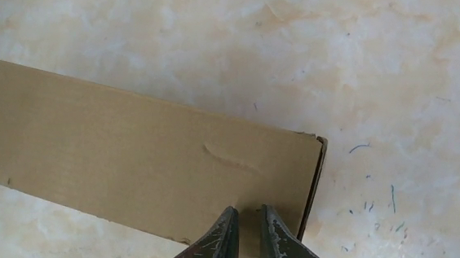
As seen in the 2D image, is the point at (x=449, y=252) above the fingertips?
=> No.
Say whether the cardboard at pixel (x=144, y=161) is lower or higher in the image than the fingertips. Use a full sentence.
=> In the image, the cardboard at pixel (x=144, y=161) appears higher than the fingertips.
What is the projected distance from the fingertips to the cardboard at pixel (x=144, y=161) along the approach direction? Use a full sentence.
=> For the fingertips to be even with the cardboard at pixel (x=144, y=161), the arm must advance 2.4 centimeters.
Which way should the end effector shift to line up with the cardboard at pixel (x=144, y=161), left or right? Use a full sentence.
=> To bring the tool in line with the cardboard at pixel (x=144, y=161), nudge it left.
